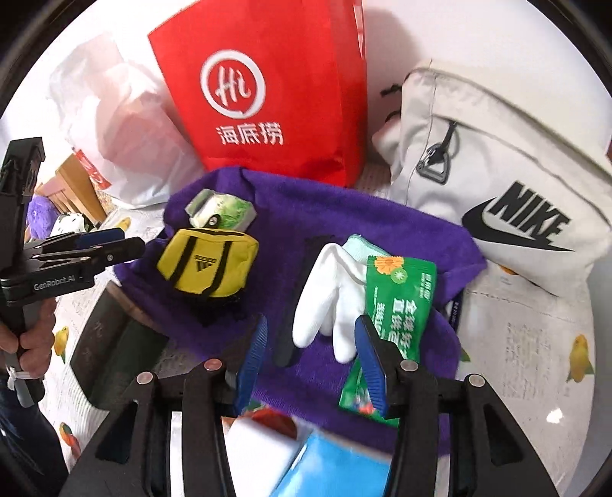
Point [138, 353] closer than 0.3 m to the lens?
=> yes
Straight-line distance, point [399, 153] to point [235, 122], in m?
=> Best guess: 0.186 m.
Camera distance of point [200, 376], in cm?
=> Around 6.5 cm.
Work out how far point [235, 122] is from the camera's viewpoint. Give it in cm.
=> Around 22.7 cm.
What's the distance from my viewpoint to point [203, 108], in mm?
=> It's roughly 220 mm from the lens.
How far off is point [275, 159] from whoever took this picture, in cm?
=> About 25.7 cm.
